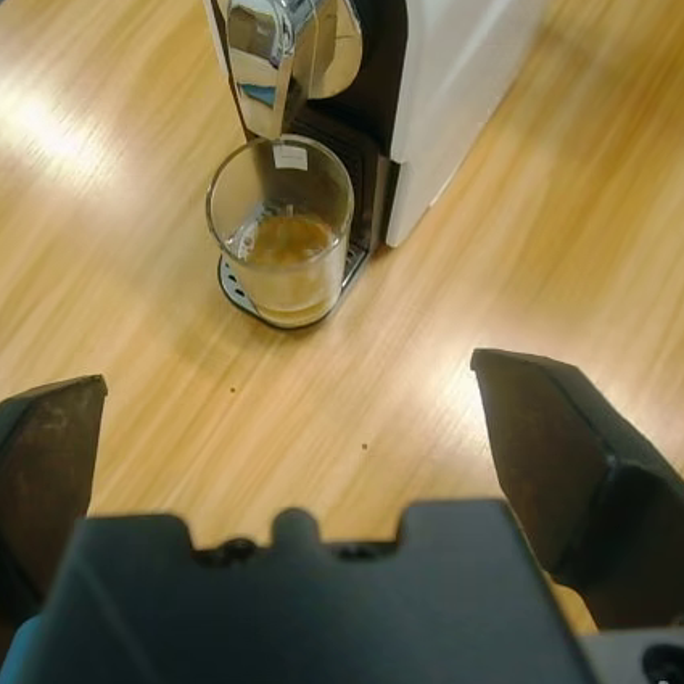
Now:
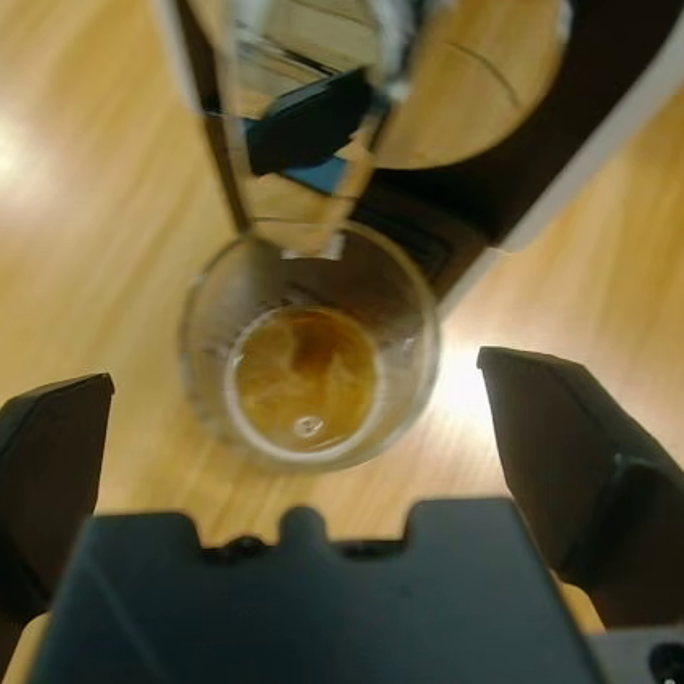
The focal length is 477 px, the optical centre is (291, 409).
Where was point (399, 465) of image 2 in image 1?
[358, 343]
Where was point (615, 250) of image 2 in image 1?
[541, 206]
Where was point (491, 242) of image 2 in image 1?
[382, 151]
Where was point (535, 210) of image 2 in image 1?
[397, 129]
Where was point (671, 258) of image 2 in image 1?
[585, 215]
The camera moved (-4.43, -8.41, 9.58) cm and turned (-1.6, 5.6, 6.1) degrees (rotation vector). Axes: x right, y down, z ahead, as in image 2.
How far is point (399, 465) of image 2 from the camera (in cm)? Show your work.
Same point in image 1: (358, 343)
Lens distortion: small
With the camera's turn undone = (358, 343) rotated by (1.6, -5.6, -6.1) degrees = (303, 326)
Disparity in y = 326 − 465 = -139 px
Pixels from centre = 326 − 409 = -83 px
Depth = (focal length × move down − pixels from centre × move ahead) ÷ disparity = (477 × (-8.41) − (-83) × 9.58) ÷ (-139) = (-4011.57 − (-795.14)) ÷ (-139) = -3216.43 ÷ (-139) = 23.1 cm
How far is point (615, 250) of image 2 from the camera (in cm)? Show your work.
Same point in image 1: (541, 206)
Lens distortion: small
With the camera's turn undone = (541, 206) rotated by (1.6, -5.6, -6.1) degrees = (465, 177)
Disparity in x = 465 − 615 = -150 px
Pixels from centre = 465 − 291 = 174 px
Depth = (focal length × move right − pixels from centre × move ahead) ÷ disparity = (477 × (-4.43) − 174 × 9.58) ÷ (-150) = (-2113.11 − 1666.92) ÷ (-150) = -3780.03 ÷ (-150) = 25.2 cm
